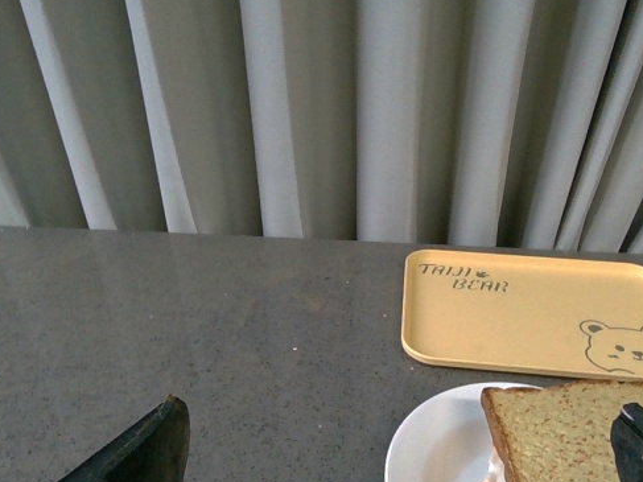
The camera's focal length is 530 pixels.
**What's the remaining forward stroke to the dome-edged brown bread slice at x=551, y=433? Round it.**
approx. 17 centimeters

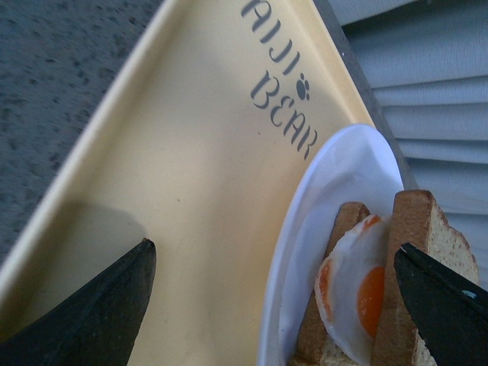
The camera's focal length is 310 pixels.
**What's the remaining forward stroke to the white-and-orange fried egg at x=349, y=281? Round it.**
approx. 4 centimeters

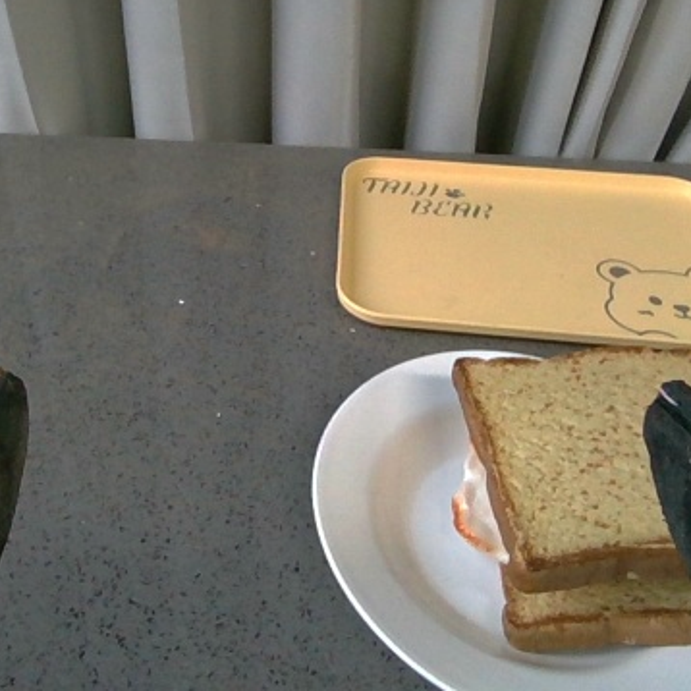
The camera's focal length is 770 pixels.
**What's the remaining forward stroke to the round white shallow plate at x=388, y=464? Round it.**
approx. 20 centimeters

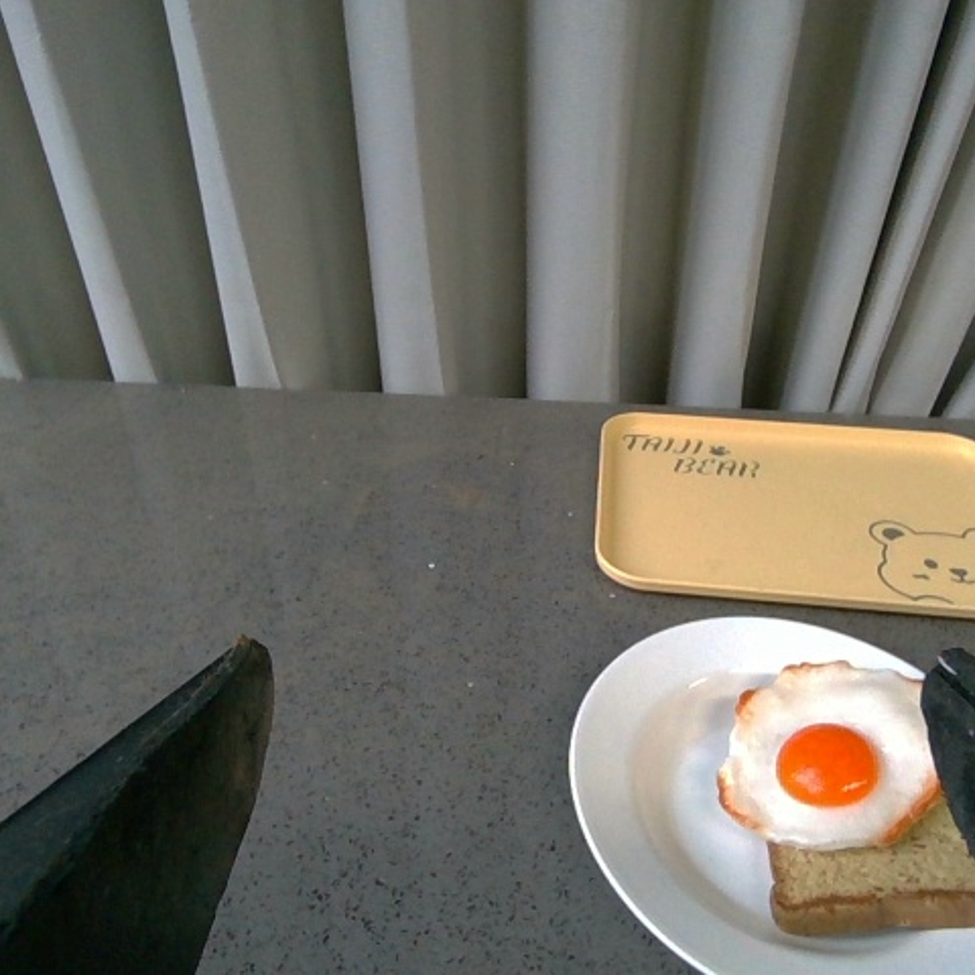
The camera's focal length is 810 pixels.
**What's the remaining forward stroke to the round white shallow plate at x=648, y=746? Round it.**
approx. 19 centimeters

